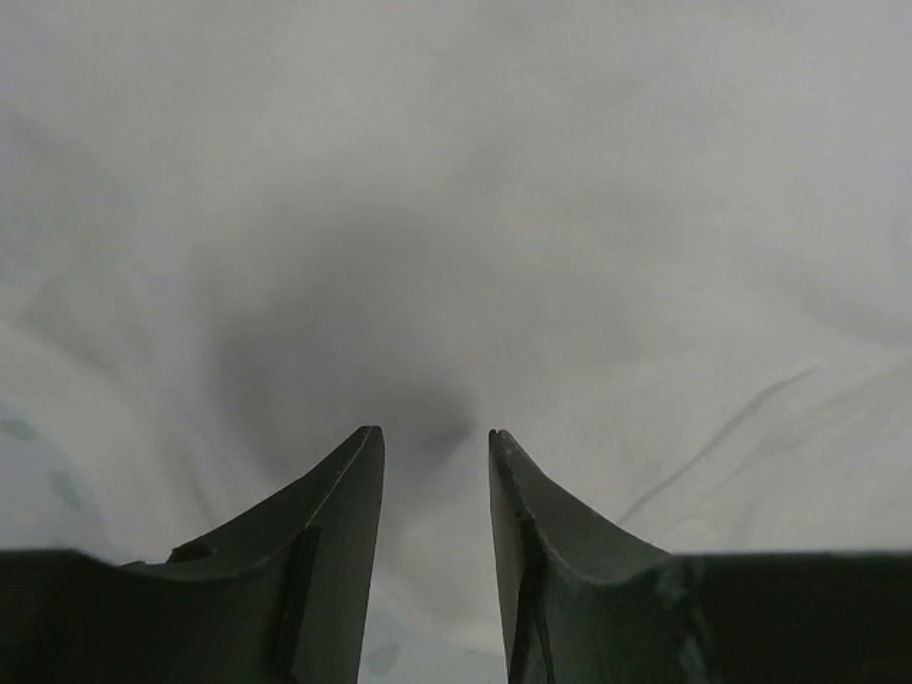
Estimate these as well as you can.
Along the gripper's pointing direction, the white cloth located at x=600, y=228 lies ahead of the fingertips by 4.0 cm.
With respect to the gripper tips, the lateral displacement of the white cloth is 4.4 cm right.
